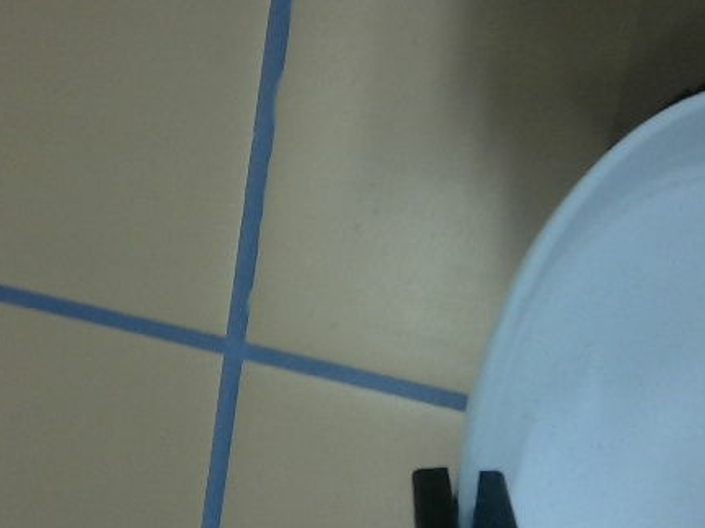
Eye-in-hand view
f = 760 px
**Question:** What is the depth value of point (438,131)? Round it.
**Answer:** about 33 centimetres

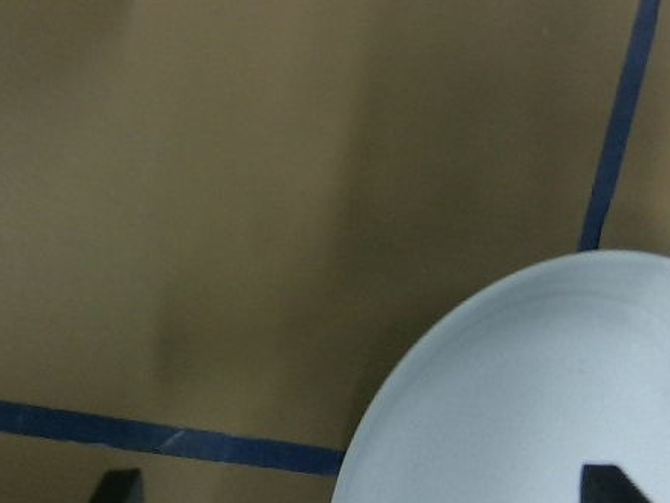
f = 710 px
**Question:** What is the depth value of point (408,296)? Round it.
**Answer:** about 26 centimetres

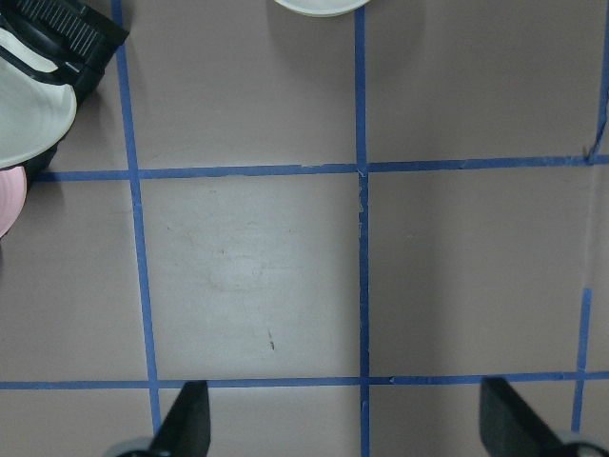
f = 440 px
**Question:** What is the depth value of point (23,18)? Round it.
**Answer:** about 42 centimetres

